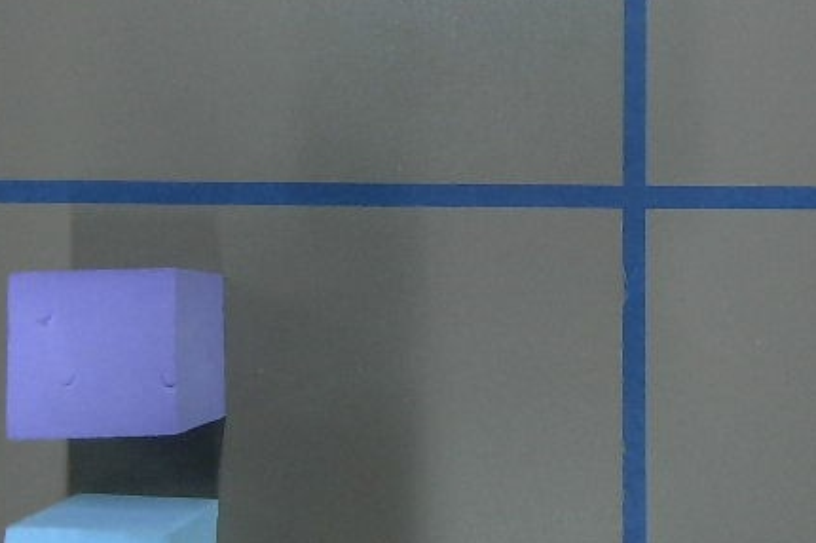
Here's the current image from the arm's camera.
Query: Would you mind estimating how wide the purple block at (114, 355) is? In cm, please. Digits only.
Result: 8.0
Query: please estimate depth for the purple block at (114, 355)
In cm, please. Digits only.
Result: 31.7
